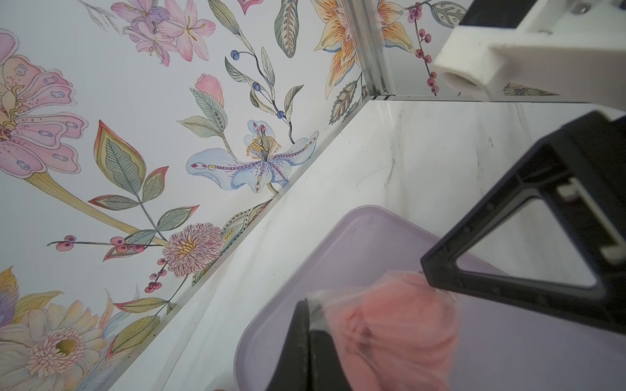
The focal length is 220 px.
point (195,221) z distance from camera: 34.0 centimeters
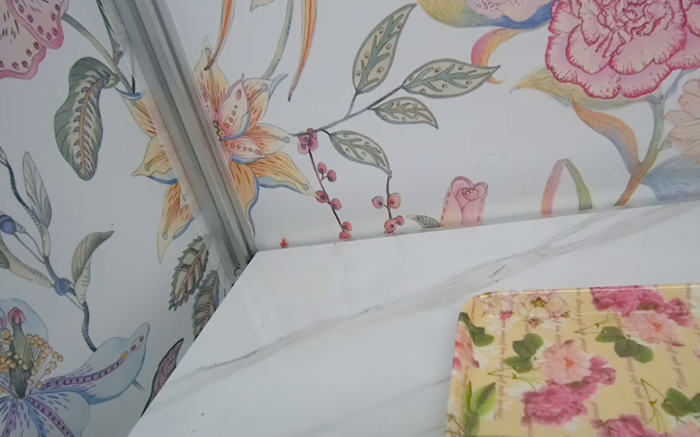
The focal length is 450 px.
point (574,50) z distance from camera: 41.2 centimeters
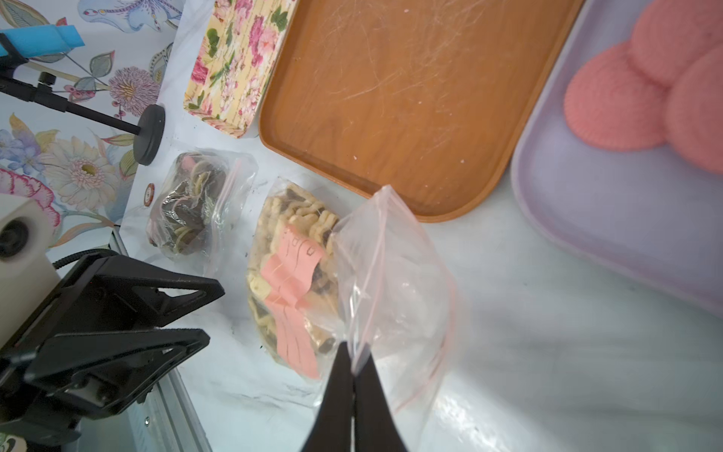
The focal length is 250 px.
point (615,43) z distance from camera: 10.5 centimeters
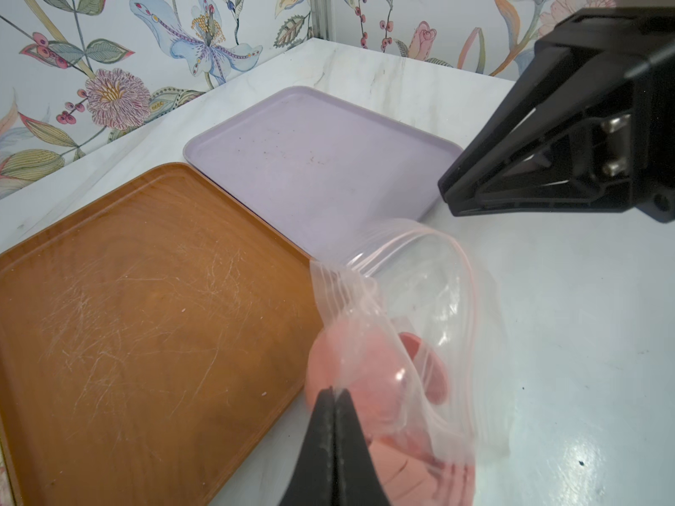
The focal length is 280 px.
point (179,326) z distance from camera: 23.0 centimeters
